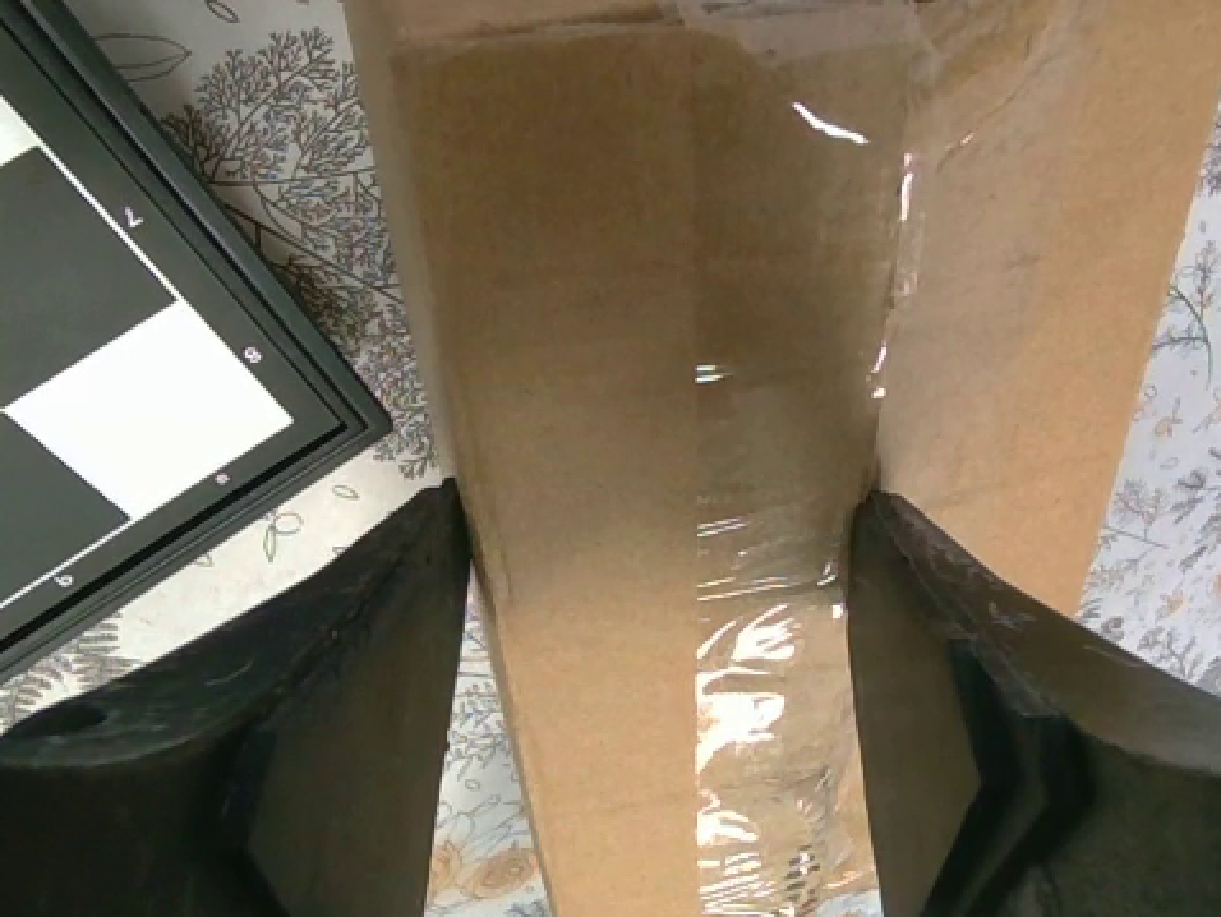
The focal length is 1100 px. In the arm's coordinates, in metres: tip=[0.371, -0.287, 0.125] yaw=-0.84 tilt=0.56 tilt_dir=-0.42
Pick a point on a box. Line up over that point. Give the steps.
Box: pixel (790, 44)
Where the gripper would land: (671, 512)
Gap right in the image ≈ 0.005 m
Gap up in the image ≈ 0.069 m
Image right, in the arm's axes = (cos(yaw), sin(yaw)) = (cos(-0.84), sin(-0.84)) = (0.667, -0.745)
Image up, in the arm's axes = (-sin(yaw), cos(yaw)) = (0.745, 0.667)
Move = gap right · image right + gap up · image up = 0.005 · (0.667, -0.745) + 0.069 · (0.745, 0.667) = (0.055, 0.042) m
Goal = tip + move = (0.371, -0.287) + (0.055, 0.042) = (0.426, -0.245) m
Length of the move = √(0.055² + 0.042²) = 0.069 m
Lined up to begin with (within 0.02 m)? 0.069 ≥ 0.02, so no
